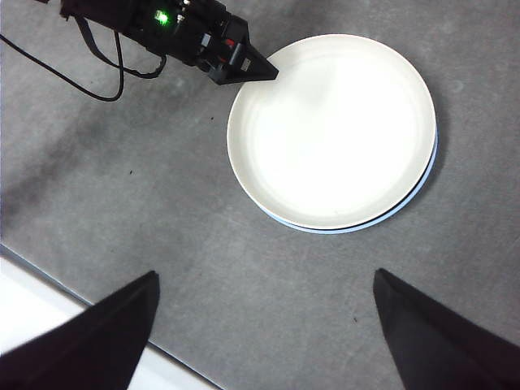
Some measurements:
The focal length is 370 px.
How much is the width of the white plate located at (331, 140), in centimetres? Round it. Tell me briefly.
Approximately 21 centimeters.
